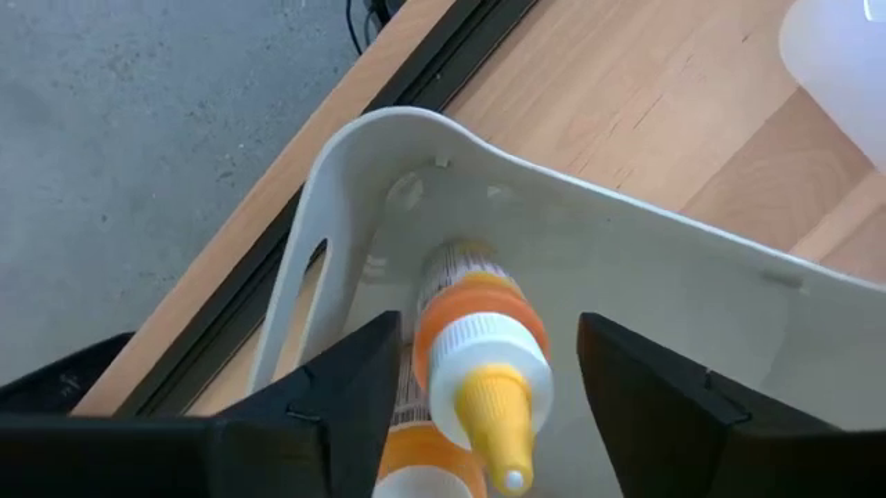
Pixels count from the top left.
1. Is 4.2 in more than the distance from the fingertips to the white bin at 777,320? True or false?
False
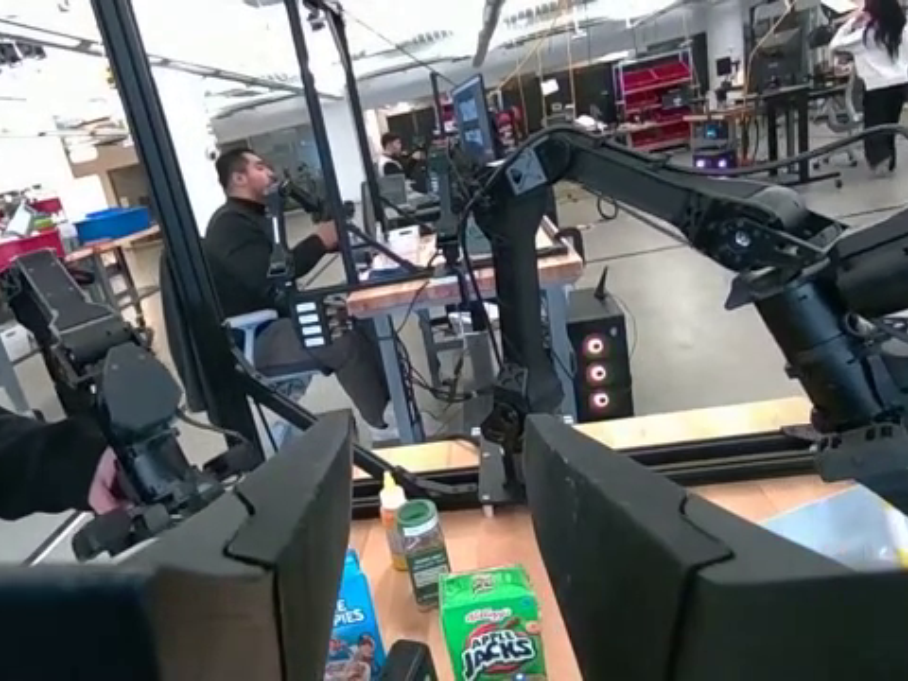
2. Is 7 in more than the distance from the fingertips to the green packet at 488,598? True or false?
False
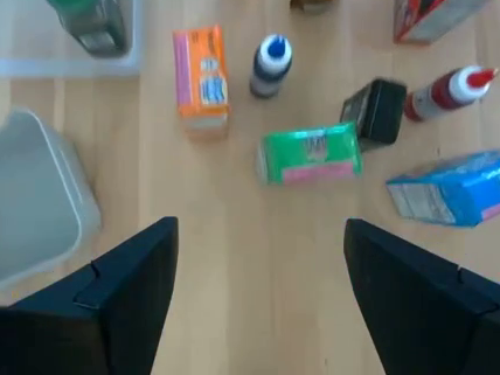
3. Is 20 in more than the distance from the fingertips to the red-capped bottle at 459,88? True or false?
True
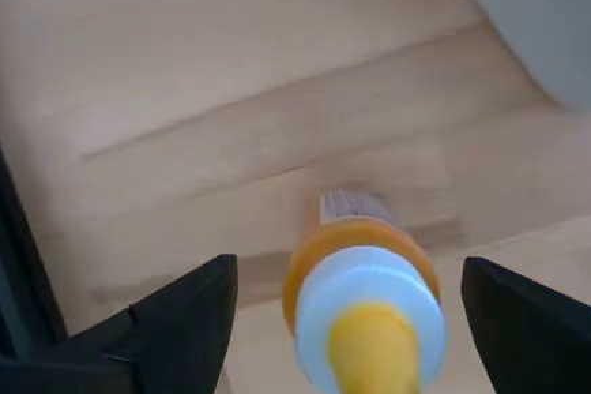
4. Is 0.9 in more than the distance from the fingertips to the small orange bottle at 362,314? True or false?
False
